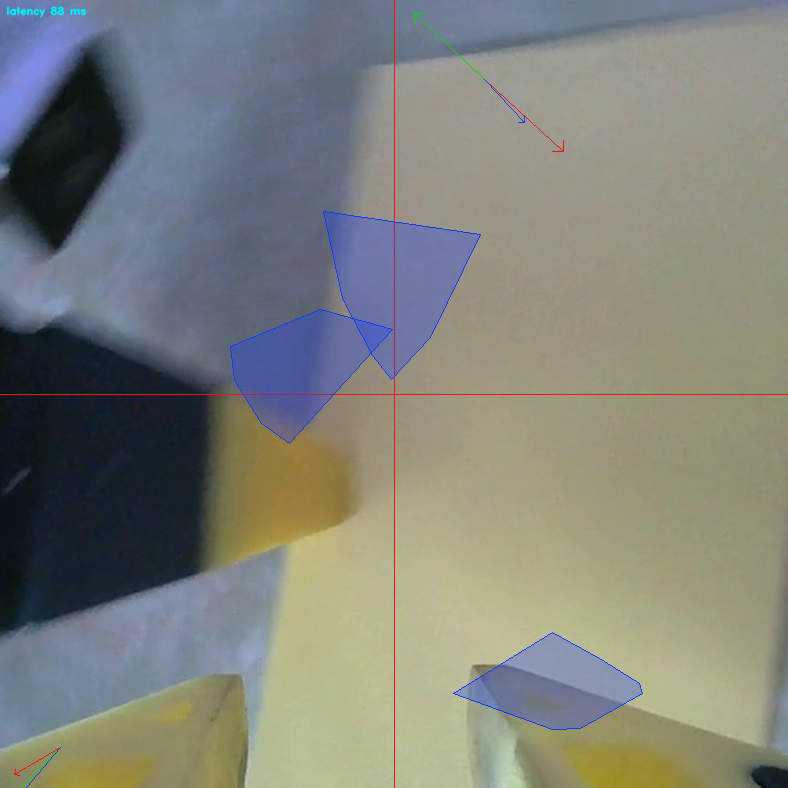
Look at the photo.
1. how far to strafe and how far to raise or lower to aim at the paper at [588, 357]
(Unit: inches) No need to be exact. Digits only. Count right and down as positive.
[2, -1]
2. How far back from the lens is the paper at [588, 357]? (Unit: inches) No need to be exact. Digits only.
6
